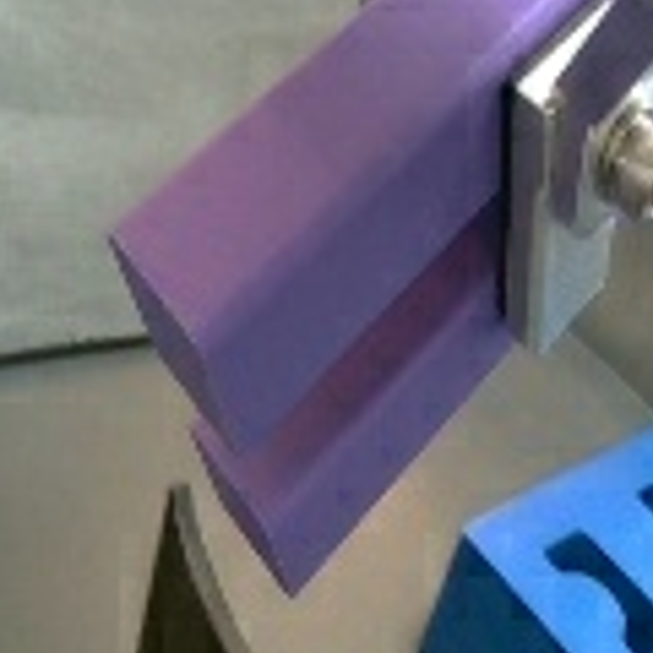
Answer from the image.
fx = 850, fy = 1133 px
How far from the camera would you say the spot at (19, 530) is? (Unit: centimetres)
It's roughly 32.1 centimetres from the lens.
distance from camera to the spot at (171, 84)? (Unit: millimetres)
Roughly 458 millimetres.
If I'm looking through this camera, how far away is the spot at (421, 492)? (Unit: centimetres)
About 41.4 centimetres.
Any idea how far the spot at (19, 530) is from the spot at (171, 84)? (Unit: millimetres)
Estimated: 204 millimetres.
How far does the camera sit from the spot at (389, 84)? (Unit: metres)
Its depth is about 0.128 metres.
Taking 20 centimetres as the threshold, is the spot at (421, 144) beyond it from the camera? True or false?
False
